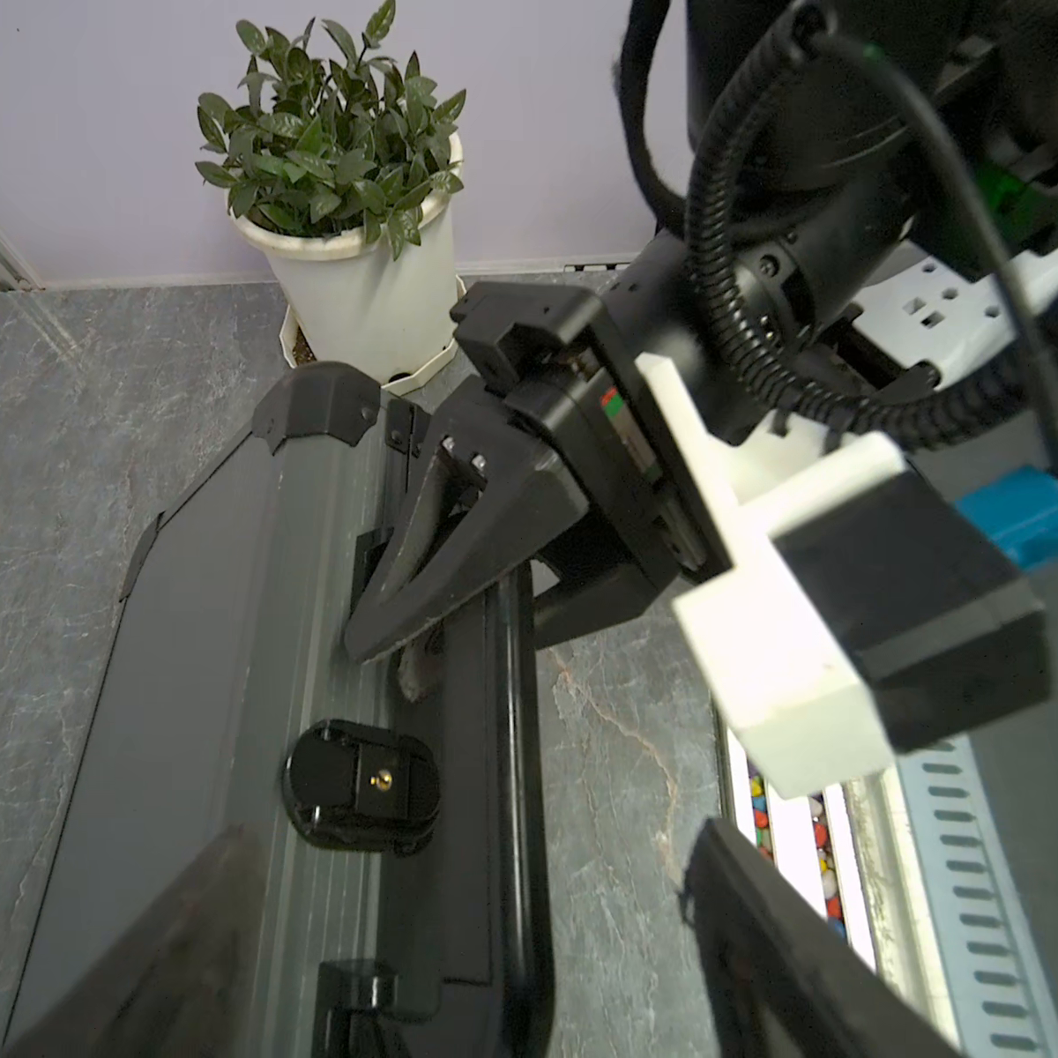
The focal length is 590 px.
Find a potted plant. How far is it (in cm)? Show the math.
Pixel: (339, 145)
Edge pixels: (211, 184), (453, 193)
Span in pixels = √((453 − 211)² + (193 − 184)²) = 242 px
Physical span ≈ 14.7 cm
Distance from the camera = focal length × physical span / span in pixels = 590 × 14.7 / 242 = 35.8 cm
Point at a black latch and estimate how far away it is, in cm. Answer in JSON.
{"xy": [362, 787], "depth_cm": 15.0}
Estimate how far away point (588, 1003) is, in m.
0.290
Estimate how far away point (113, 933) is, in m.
0.164
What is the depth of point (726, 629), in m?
0.101
